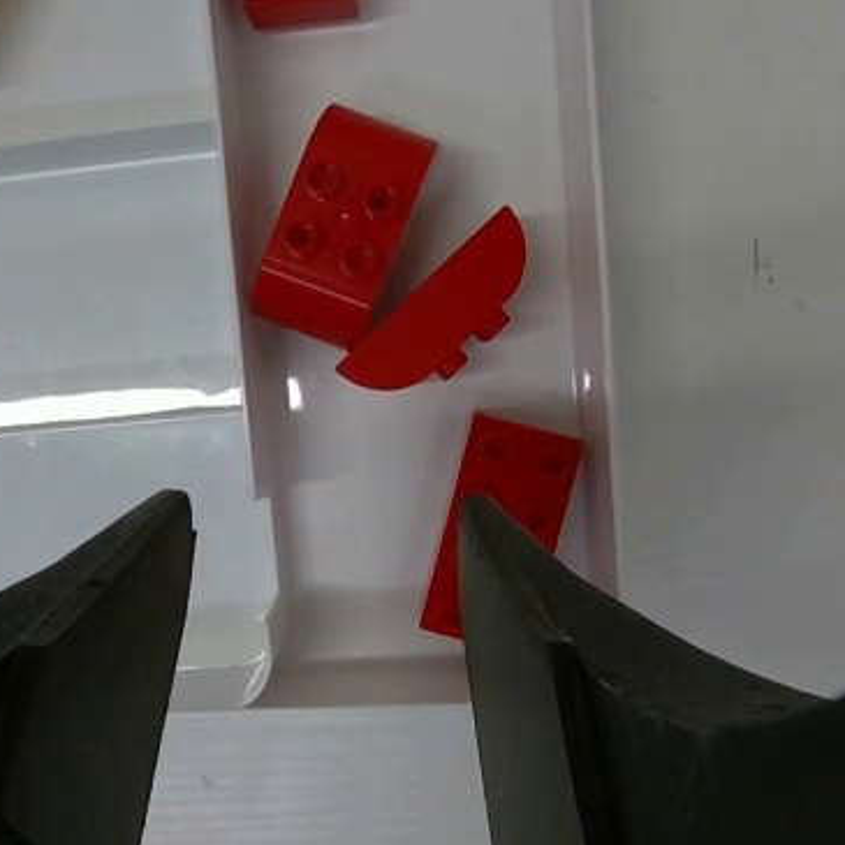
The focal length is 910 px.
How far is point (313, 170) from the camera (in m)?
0.234
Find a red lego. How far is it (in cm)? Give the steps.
Location: (364, 167)
Edges: (301, 332), (381, 122)
Size in pixels = sqrt((381 - 301)^2 + (332 - 122)^2) = 225 px
Actual size ≈ 5.9 cm
Distance from the camera = focal length * actual size / size in pixels = 910 * 5.9 / 225 = 23.9 cm
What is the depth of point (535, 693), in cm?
8.3
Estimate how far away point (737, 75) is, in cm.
26.4
